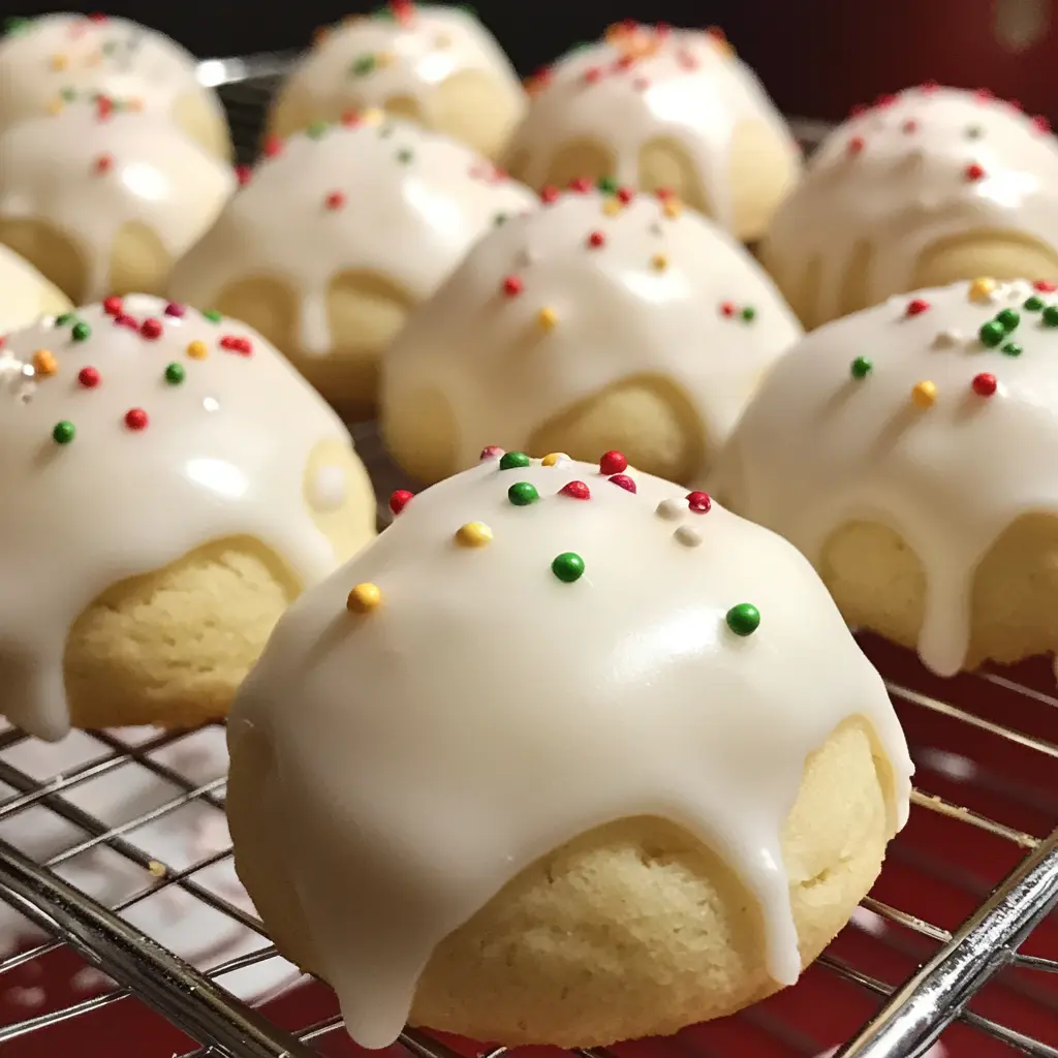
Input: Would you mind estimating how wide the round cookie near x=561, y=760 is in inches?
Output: Somewhere near 1.9 in.
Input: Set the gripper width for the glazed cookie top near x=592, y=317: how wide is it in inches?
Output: 1.5 in
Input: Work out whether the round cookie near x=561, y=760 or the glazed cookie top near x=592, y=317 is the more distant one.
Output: The glazed cookie top is the farther one.
